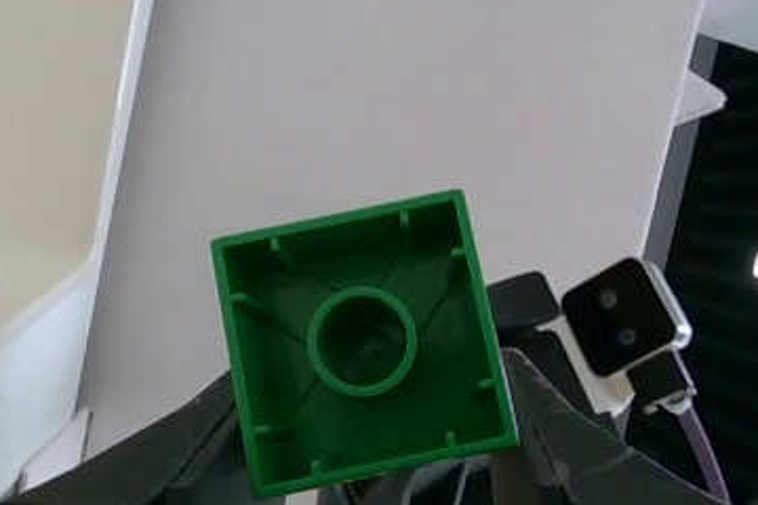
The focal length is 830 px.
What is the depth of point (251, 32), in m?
0.796
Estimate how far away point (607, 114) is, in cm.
86.4
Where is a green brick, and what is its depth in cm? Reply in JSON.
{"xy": [358, 318], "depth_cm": 11.3}
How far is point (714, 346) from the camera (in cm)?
385.5
